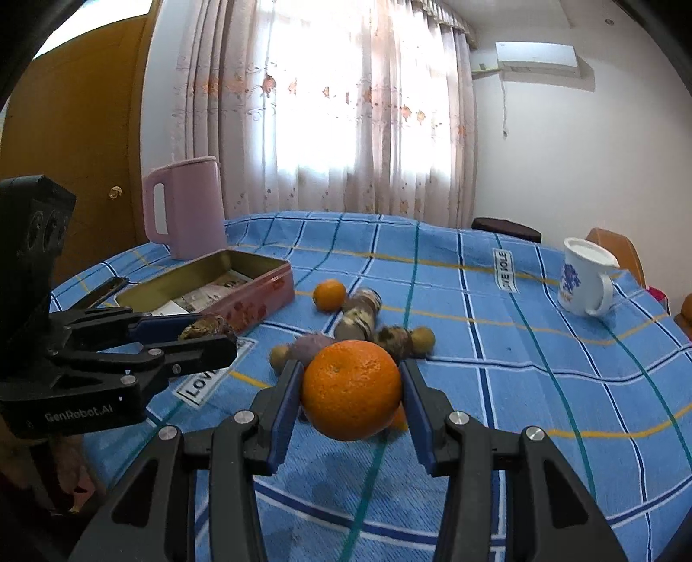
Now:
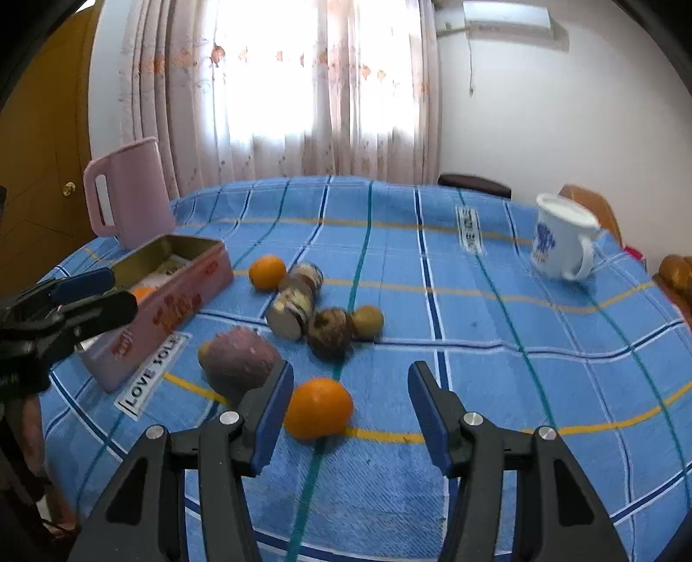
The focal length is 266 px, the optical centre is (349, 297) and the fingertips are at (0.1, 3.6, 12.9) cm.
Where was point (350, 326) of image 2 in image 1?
[409, 341]
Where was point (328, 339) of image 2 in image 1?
[392, 351]
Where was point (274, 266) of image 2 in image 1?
[337, 288]
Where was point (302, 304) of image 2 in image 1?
[367, 322]
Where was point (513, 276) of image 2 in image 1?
[542, 312]
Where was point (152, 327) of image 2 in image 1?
[219, 328]
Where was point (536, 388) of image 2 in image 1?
[562, 401]
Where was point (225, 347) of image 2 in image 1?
[311, 346]
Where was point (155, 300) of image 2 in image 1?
[226, 304]
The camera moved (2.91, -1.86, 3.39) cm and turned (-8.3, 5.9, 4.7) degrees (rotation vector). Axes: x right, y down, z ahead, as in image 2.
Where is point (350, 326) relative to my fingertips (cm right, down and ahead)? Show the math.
Same point in image 1: (409, 341)
Lens distortion: too large to triangulate
Depth ≈ 18.8 cm
Right of the camera = (x - centre x) * depth / focal length = (350 - 349) * 18.8 / 266 = 0.1 cm
Down from the camera = (y - centre y) * depth / focal length = (326 - 297) * 18.8 / 266 = 2.0 cm
From the fingertips = (right, down, depth) - fingertips = (0.1, 2.0, 18.8) - (0.1, 3.6, 12.9) = (0.0, -1.6, 5.9) cm
Between the fingers? no
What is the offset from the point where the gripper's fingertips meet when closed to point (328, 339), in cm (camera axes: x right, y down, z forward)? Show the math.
Same point in image 1: (392, 351)
Lens distortion: small
Corrected for the turn = (392, 351) rotated by (8.3, -5.9, -4.7) degrees = (366, 309)
Shift in x = 366 - 328 = 38 px
Pixels from centre = 366 - 349 = 17 px
Depth = (focal length * move right - pixels from centre * move ahead) / shift = (266 * 2.91 - 17 * 3.39) / 38 = (774.06 - 57.63) / 38 = 716.43 / 38 = 18.9 cm
Right of the camera = (x - centre x) * depth / focal length = (328 - 349) * 18.9 / 266 = -1.5 cm
Down from the camera = (y - centre y) * depth / focal length = (339 - 297) * 18.9 / 266 = 3.0 cm
From the fingertips = (right, down, depth) - fingertips = (-1.5, 3.0, 18.9) - (0.1, 3.6, 12.9) = (-1.6, -0.6, 6.0) cm
Between the fingers? no
